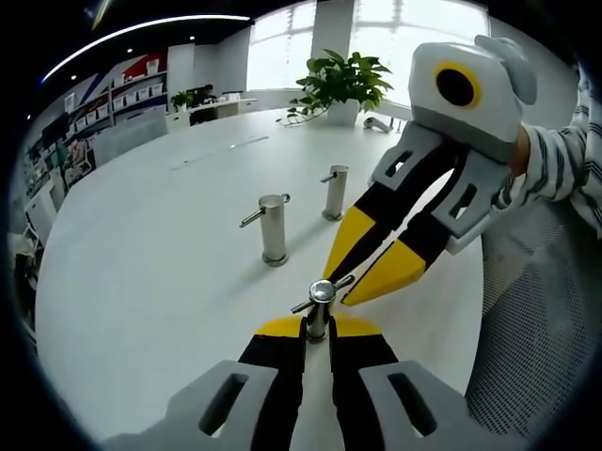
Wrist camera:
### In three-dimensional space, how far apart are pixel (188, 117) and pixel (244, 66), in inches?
79.4 in

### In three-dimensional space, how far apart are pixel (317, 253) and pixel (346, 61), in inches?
34.7 in

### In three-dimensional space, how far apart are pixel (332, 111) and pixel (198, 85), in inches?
193.3 in

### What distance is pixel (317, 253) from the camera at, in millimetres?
200 mm

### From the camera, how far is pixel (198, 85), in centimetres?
326.5 cm

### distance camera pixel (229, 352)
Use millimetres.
114 mm

